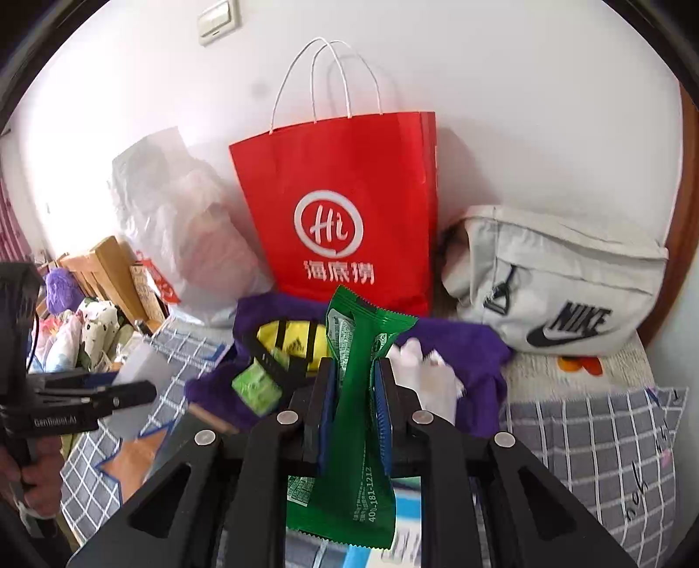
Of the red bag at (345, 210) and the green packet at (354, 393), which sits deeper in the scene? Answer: The red bag.
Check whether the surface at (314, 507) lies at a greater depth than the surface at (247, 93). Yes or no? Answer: No.
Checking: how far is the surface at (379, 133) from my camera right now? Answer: Roughly 21.8 cm.
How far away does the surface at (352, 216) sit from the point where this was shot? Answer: Roughly 28.2 cm.
